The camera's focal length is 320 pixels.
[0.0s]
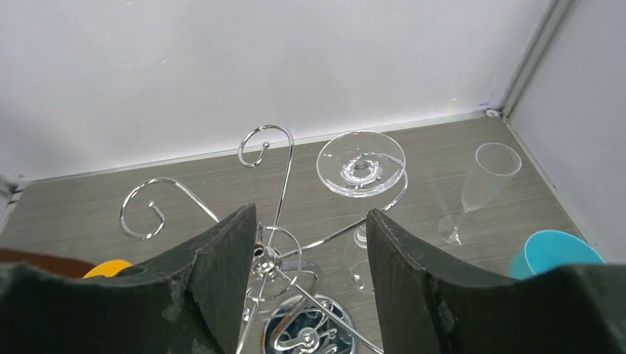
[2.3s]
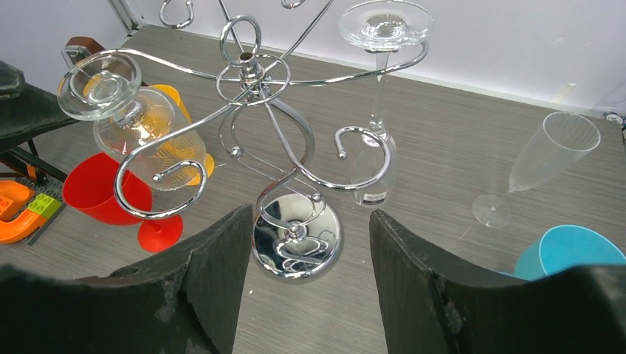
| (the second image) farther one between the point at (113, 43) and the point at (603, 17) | point at (113, 43) |
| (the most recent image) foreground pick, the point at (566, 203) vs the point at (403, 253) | point at (403, 253) |
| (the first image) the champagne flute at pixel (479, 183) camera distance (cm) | 43 |
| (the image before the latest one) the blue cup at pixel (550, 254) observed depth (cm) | 41 |
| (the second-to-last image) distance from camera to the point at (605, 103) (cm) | 52 |
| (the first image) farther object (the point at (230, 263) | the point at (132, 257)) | point at (132, 257) |
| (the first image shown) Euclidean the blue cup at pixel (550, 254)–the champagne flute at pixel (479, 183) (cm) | 12 |
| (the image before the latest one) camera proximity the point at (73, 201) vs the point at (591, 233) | point at (591, 233) |
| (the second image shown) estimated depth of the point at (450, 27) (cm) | 60 |
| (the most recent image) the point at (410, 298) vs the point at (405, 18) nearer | point at (410, 298) |
